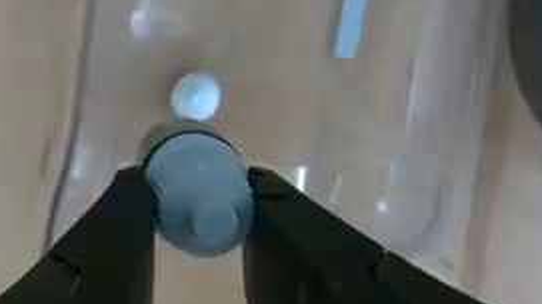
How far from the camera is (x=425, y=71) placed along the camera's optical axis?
0.953 ft

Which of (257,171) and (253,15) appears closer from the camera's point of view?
(257,171)

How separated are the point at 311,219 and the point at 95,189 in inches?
7.75

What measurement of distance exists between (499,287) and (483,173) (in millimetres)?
50

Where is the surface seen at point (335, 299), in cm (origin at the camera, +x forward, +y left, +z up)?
(7.8, -0.7, -1.6)

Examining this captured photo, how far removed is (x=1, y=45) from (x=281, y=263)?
0.683ft

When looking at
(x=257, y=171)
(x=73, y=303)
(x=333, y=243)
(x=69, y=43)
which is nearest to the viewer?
(x=73, y=303)

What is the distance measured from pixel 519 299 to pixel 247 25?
16.7 centimetres

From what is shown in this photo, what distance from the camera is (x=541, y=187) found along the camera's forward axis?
30.6 centimetres

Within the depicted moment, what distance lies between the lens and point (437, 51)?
0.290 meters

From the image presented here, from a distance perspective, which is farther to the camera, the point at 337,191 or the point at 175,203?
the point at 337,191

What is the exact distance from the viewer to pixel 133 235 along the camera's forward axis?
0.080 m

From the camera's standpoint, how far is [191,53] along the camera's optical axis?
27.2cm

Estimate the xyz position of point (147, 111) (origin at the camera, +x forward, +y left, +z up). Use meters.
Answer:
(0.272, 0.053, 0.017)

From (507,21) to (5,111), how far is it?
21.6 centimetres

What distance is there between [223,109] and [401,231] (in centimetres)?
9.3

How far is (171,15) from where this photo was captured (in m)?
0.268

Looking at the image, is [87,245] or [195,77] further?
[195,77]

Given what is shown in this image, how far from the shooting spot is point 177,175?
9.7 centimetres

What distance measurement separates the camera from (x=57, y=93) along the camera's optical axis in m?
0.264

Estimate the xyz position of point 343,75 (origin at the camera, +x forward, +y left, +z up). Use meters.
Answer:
(0.284, -0.029, 0.033)

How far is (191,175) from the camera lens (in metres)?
0.097

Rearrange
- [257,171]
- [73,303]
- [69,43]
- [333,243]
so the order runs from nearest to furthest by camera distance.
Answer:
[73,303] → [333,243] → [257,171] → [69,43]
